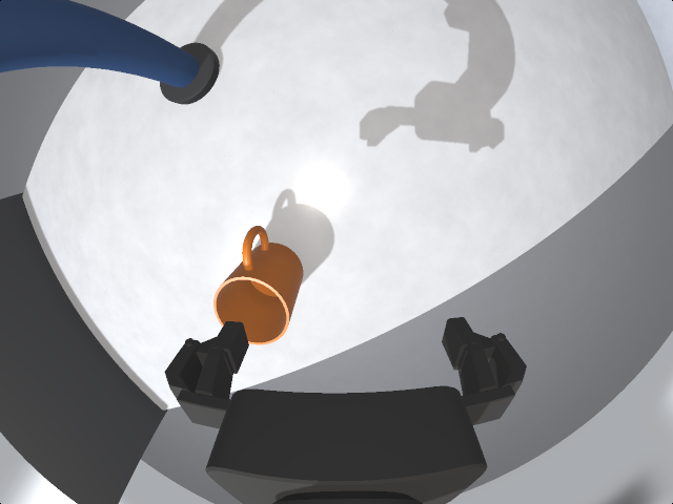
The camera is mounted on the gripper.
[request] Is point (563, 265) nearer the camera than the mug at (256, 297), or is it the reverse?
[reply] The mug at (256, 297)
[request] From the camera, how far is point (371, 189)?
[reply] Around 12.6 in
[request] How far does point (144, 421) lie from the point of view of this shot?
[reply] Around 17.1 in
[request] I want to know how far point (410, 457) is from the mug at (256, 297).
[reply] Around 12.9 in
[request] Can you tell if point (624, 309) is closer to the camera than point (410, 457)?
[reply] No
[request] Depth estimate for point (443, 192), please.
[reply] Around 12.5 in
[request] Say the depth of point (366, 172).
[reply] Around 12.3 in
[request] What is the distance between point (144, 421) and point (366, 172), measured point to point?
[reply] Around 29.6 in
